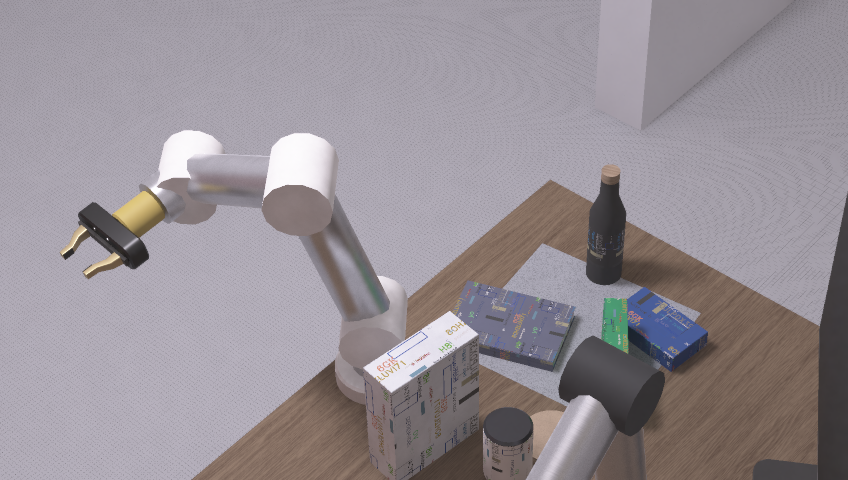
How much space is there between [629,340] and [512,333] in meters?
0.19

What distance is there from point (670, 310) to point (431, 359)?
500 millimetres

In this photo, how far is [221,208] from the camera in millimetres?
3913

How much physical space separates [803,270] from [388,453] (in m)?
1.56

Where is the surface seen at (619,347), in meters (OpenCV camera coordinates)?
(0.301, 0.165, 2.563)

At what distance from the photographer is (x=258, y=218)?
3.88 m

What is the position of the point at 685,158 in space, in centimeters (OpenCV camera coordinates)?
(62.7, -19.5, 399.8)

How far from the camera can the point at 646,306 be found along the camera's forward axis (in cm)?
270.8

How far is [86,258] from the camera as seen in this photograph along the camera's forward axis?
149.78 inches

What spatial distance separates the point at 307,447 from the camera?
8.396ft

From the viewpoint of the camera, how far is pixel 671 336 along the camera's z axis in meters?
2.66

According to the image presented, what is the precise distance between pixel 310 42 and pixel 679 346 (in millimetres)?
1977

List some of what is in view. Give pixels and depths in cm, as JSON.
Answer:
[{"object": "box", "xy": [662, 330], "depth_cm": 266.9}, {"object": "bottle", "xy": [606, 230], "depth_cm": 270.2}]

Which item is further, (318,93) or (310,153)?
(318,93)

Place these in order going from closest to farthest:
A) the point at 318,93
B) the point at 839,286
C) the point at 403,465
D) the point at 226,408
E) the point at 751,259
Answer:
the point at 839,286 < the point at 403,465 < the point at 226,408 < the point at 751,259 < the point at 318,93

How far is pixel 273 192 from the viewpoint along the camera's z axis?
7.597 ft

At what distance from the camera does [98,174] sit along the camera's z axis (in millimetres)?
4010
